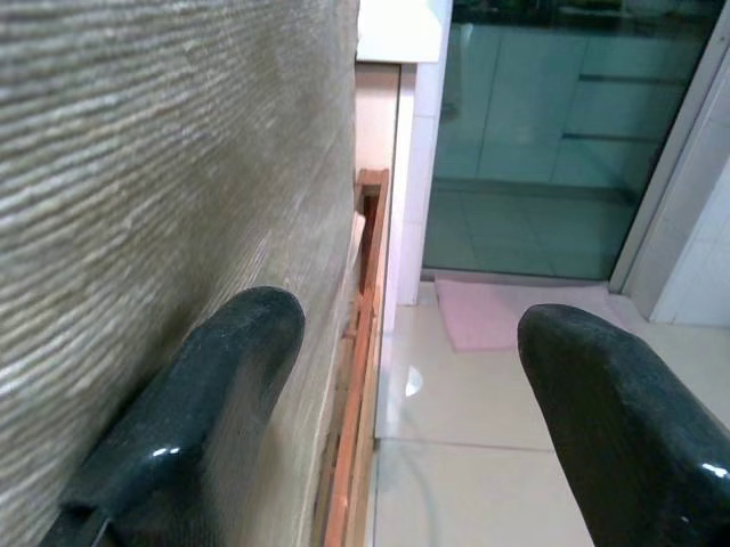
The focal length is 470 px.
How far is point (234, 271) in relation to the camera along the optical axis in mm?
105

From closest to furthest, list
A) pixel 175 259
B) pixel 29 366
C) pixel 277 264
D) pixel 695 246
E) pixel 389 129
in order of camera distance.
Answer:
pixel 29 366 → pixel 175 259 → pixel 277 264 → pixel 389 129 → pixel 695 246

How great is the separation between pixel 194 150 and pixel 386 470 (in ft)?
3.091

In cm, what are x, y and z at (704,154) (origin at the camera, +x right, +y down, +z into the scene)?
(81.2, -29.8, 110.6)

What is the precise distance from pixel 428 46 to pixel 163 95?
484mm

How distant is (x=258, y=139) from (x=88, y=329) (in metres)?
0.063

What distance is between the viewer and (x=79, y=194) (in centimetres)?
6.1

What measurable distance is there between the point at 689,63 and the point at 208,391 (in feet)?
4.696

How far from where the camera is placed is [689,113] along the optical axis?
1133mm

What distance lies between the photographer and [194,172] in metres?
0.081

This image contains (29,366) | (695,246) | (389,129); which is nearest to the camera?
(29,366)

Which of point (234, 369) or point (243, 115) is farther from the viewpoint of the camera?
point (243, 115)

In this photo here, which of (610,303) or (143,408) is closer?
(143,408)

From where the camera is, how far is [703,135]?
110.7 cm

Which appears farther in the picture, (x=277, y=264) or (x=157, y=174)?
(x=277, y=264)

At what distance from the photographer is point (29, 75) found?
0.055 metres

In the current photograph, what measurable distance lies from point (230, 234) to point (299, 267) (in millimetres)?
61

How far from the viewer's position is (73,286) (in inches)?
2.41

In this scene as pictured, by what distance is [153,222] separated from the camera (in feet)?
0.237

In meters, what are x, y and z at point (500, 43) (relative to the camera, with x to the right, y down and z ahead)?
(0.315, -0.557, 1.094)

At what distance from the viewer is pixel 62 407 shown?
0.061 metres

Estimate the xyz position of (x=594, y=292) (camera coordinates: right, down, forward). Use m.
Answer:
(0.672, 0.045, 1.366)

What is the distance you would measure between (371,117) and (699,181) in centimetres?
99.3
